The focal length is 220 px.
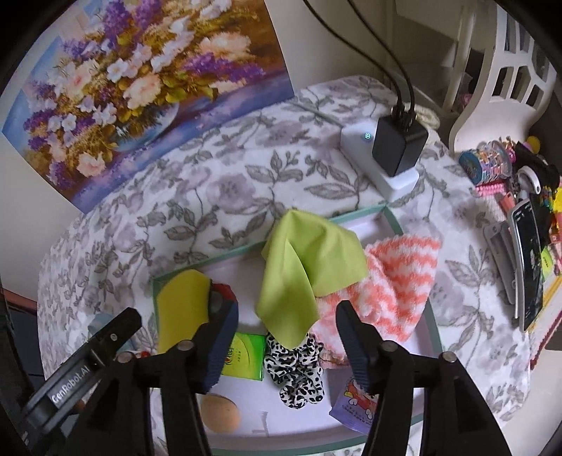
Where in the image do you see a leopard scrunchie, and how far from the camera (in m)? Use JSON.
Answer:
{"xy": [298, 364], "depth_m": 0.185}

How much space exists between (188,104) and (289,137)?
19.7cm

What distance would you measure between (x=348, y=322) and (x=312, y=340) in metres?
0.092

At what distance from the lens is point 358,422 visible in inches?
5.77

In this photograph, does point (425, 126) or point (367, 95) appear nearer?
point (425, 126)

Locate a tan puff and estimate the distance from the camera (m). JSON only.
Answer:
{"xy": [219, 412], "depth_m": 0.183}

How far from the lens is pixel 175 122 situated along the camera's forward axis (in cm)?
31.6

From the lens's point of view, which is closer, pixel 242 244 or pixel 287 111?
pixel 242 244

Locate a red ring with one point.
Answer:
(221, 298)

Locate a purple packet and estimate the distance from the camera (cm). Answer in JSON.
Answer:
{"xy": [351, 403], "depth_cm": 15.5}

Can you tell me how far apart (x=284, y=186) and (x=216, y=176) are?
111mm

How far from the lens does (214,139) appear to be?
34.0 cm

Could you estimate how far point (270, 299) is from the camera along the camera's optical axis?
0.510 feet

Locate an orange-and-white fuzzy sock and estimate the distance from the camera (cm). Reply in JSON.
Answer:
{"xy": [393, 280], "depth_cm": 18.6}

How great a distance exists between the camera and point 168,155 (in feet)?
1.180

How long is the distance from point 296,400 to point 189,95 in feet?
1.494

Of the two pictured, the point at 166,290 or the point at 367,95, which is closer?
the point at 166,290

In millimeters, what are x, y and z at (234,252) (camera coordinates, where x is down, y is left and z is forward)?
(5, 55, 230)

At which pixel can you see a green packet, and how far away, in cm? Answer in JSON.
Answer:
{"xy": [244, 356], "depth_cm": 18.7}

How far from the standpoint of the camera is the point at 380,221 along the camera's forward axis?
0.759 ft

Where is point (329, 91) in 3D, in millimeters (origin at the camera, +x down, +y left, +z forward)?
(-301, -87, 331)

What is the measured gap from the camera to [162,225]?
0.301m

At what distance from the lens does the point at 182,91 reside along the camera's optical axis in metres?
0.270
